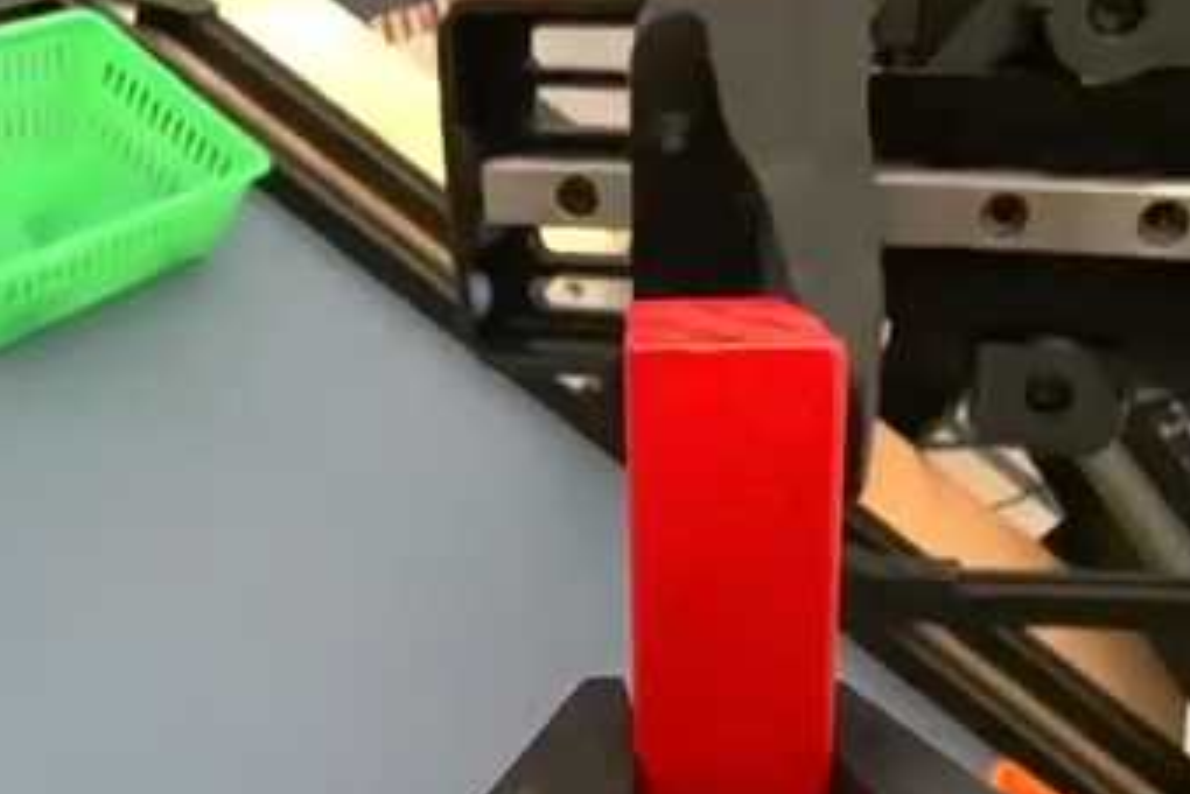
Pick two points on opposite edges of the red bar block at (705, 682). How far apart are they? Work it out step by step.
Physical size ~ 1.5 cm
Edge pixels: (635, 682), (834, 682)
Size in pixels = 834 - 635 = 199 px
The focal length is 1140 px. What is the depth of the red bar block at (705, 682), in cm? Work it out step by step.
Distance = focal length * physical size / size in pixels = 1140 * 1.5 / 199 = 8.6 cm
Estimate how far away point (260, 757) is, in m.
0.407
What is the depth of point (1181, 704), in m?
0.661
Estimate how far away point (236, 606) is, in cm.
44.0
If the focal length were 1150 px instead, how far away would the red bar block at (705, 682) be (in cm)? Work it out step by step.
Distance = focal length * physical size / size in pixels = 1150 * 1.5 / 199 = 8.7 cm
